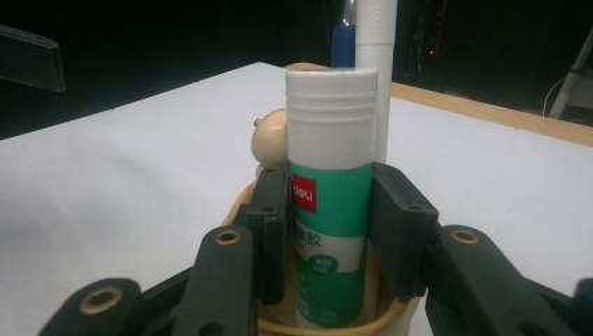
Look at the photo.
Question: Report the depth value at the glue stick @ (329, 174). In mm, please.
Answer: The glue stick @ (329, 174) sits about 75 mm away.

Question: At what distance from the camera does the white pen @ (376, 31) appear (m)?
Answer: 0.096 m.

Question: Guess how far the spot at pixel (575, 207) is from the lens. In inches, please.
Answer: Its depth is about 8.1 in.

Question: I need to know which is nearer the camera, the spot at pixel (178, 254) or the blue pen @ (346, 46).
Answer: The blue pen @ (346, 46) is nearer.

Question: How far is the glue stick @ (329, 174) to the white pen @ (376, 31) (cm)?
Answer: Roughly 5.2 cm.

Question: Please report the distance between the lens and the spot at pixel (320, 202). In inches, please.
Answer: 3.1 in or so.

